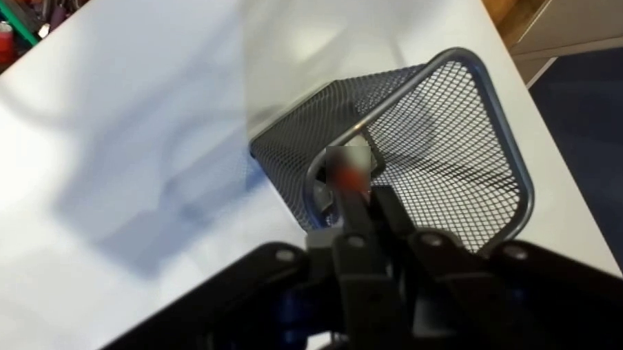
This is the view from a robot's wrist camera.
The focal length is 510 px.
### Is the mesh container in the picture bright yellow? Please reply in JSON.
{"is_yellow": false, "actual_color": "dark grey or black"}

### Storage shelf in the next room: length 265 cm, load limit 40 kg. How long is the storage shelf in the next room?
The storage shelf in the next room is 265 cm long.

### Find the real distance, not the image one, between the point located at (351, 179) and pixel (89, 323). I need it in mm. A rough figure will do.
194 mm

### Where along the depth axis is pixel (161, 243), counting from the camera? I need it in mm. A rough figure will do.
289 mm

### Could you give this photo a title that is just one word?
Mesh

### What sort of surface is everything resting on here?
Things are resting on a smooth white tabletop.

